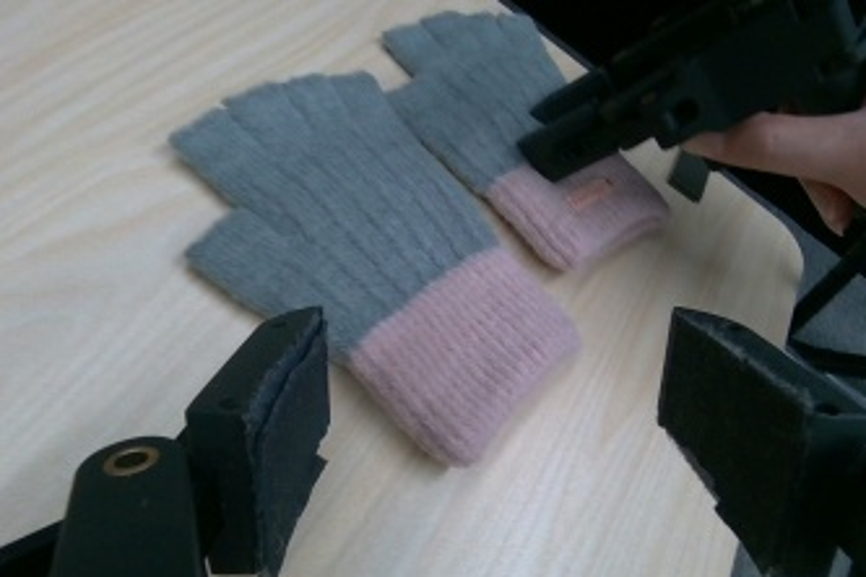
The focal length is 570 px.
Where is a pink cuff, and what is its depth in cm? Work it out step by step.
Location: (461, 354)
Opposite edges: (413, 299), (516, 402)
Size in the image = sqrt((516 - 413)**2 + (402 - 299)**2) = 146 px
Real size ~ 4.9 cm
Depth = focal length * real size / size in the image = 570 * 4.9 / 146 = 19.1 cm
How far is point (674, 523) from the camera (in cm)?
21.0
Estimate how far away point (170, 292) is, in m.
0.183
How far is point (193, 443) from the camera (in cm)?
6.8
